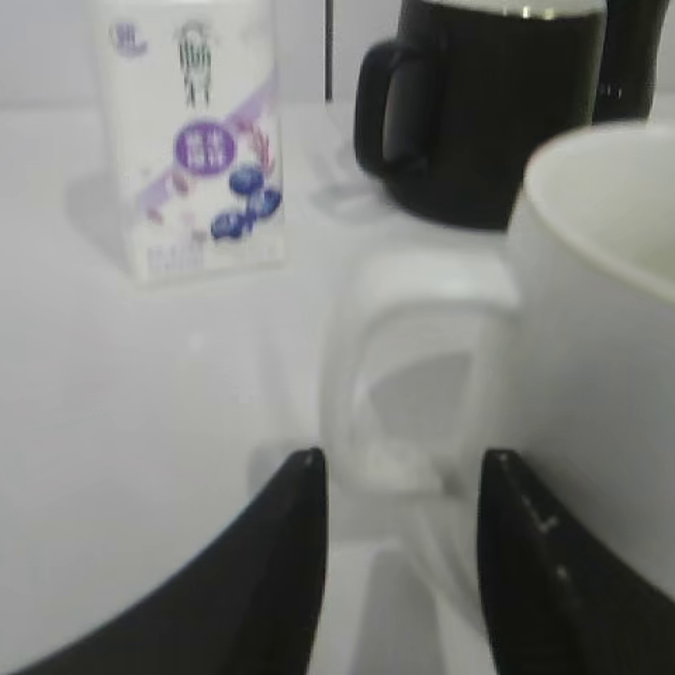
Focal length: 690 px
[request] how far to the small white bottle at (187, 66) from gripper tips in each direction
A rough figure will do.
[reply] 6 centimeters to the left, 7 centimeters up, 11 centimeters forward
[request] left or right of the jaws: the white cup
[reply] right
